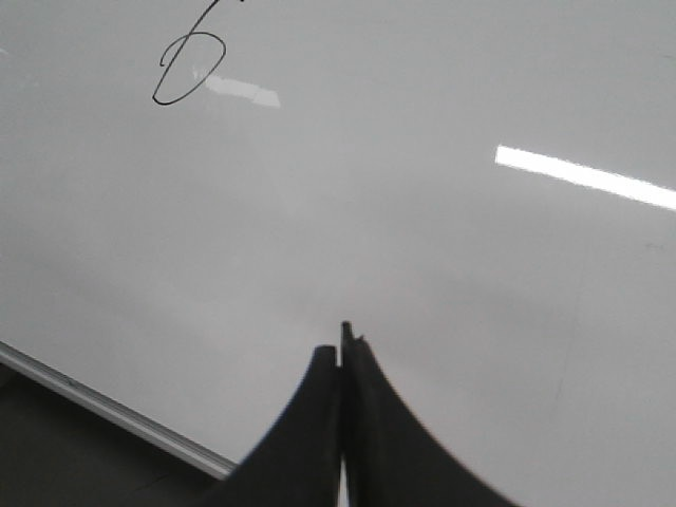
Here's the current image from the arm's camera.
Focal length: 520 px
**Question:** Am I right that the surface at [505, 301] is closer to the camera than the surface at [158, 199], or not?
**Answer:** Yes

**Question:** In the actual world, the surface at [297, 192] is how far from the surface at [425, 167]?
**Answer:** About 4 inches

**Question:** Estimate depth: the surface at [221, 262].
**Answer:** About 15 inches

**Question:** ok so the surface at [48, 93] and the surface at [424, 117], which one is further away from the camera in this shot
**Answer:** The surface at [48, 93]

**Question:** distance from the surface at [158, 199] to the surface at [505, 301]?
**Answer:** About 10 inches

